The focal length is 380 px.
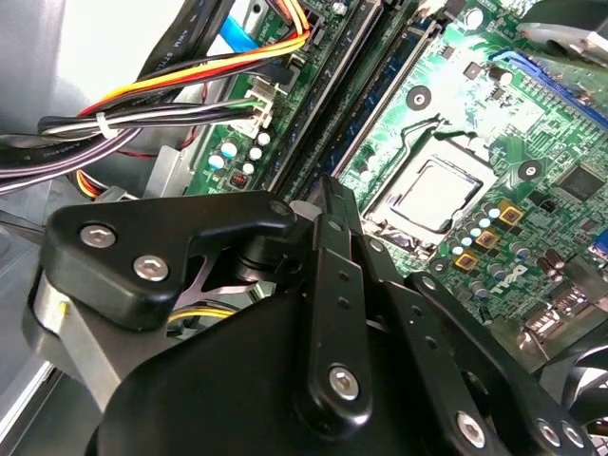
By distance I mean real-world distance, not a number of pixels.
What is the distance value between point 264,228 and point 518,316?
22.4 centimetres

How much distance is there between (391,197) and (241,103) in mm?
94

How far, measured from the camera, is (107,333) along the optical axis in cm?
6.9

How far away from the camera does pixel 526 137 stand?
7.42 inches

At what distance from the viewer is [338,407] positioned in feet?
0.197

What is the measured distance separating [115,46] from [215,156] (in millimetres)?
73

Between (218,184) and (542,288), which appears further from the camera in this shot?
(542,288)

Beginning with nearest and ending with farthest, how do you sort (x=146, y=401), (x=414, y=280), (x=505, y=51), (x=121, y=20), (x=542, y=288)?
(x=146, y=401) < (x=414, y=280) < (x=505, y=51) < (x=121, y=20) < (x=542, y=288)

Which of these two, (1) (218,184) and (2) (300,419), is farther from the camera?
(1) (218,184)

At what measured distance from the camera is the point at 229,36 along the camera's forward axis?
0.429ft

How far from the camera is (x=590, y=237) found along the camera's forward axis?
0.723 ft

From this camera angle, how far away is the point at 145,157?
0.690ft

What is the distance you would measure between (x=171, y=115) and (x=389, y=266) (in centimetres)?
9.3

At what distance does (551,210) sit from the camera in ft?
0.655

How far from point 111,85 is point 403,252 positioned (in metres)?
0.185

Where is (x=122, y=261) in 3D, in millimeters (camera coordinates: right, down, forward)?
(-35, 7, 72)

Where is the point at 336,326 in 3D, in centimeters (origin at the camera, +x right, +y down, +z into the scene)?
(0.7, 2.1, 7.7)

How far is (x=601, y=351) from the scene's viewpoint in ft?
0.620

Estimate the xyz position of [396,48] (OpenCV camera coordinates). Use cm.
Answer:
(4.1, -7.7, 16.4)

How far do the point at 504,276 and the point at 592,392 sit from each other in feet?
0.231

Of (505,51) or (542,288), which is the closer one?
(505,51)

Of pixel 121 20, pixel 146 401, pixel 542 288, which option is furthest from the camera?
pixel 542 288

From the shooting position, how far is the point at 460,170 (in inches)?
7.66
